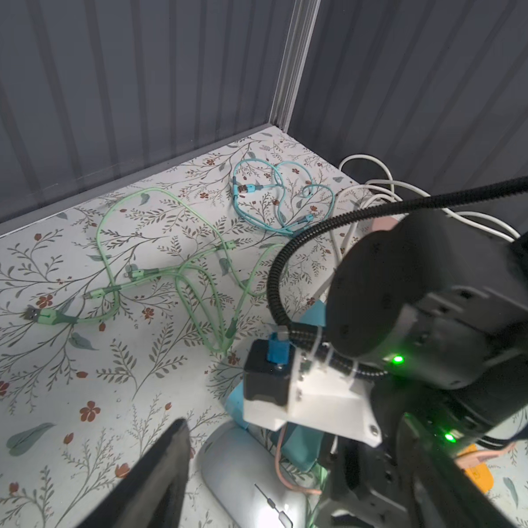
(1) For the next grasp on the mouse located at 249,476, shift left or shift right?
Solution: left
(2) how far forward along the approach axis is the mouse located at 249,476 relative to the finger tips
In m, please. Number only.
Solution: 0.092
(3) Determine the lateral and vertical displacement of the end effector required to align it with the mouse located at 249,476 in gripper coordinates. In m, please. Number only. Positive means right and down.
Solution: (-0.038, 0.188)
